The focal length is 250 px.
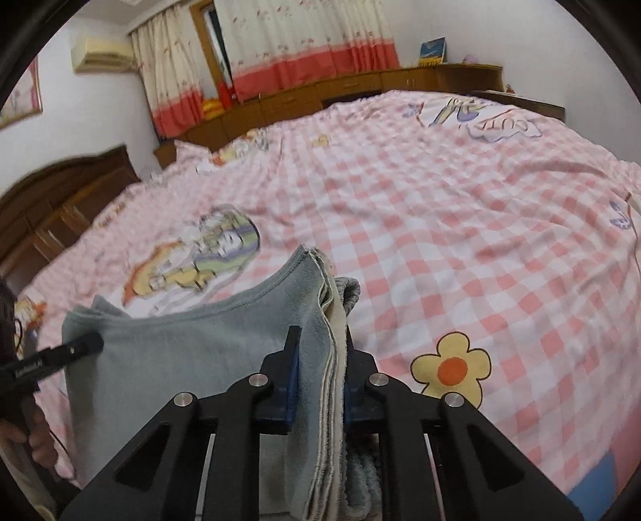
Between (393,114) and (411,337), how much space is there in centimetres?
62.0

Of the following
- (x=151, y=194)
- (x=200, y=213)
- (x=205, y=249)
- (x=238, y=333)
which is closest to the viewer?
(x=238, y=333)

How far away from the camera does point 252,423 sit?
6.0 centimetres

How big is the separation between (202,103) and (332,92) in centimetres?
122.3

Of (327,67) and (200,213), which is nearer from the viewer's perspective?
(200,213)

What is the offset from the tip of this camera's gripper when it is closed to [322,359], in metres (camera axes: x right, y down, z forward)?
(-0.001, -0.002, -0.037)

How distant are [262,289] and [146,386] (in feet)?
0.449

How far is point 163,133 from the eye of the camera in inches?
70.37

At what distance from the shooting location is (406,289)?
0.562ft

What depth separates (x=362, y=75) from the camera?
1691mm

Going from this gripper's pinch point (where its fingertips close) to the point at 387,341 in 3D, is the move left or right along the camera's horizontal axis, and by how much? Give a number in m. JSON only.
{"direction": "right", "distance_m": 0.041}

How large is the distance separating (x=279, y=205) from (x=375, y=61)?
8.431ft

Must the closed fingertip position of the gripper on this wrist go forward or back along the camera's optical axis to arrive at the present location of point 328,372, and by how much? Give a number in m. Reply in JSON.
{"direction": "back", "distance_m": 0.043}

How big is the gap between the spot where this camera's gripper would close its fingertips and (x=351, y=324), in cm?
4.6

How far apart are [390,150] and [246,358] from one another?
15.65 inches

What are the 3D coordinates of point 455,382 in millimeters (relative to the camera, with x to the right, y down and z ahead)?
(75, 63, 113)

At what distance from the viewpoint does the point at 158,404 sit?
0.456ft

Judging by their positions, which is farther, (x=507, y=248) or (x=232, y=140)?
(x=232, y=140)

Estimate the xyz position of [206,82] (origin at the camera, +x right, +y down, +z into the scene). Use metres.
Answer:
(-1.170, -1.911, 1.767)

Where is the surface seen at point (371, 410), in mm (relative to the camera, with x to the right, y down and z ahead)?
(16, 44, 68)

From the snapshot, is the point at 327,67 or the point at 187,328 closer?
the point at 187,328

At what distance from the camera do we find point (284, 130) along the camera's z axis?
2.223 feet

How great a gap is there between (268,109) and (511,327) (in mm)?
2297

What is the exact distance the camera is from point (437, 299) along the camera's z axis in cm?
15.6

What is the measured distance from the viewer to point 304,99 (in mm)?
1794

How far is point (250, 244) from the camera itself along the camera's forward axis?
0.319 metres

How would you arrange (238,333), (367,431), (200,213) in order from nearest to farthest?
(367,431) → (238,333) → (200,213)
